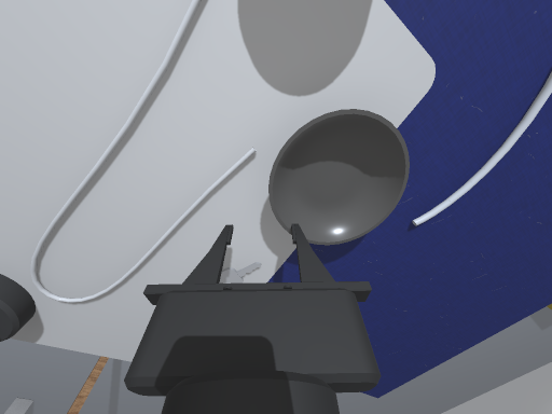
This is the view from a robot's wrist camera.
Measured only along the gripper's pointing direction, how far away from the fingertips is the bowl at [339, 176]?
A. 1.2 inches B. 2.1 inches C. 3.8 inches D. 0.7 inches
A.

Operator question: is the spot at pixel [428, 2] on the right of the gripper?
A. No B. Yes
B.

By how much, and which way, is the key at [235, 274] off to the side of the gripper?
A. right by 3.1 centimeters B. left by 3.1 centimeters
B.

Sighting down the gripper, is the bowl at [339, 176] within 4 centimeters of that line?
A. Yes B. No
B.

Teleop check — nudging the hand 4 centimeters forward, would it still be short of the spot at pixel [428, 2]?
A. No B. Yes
B.

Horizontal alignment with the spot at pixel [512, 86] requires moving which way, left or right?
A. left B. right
B.

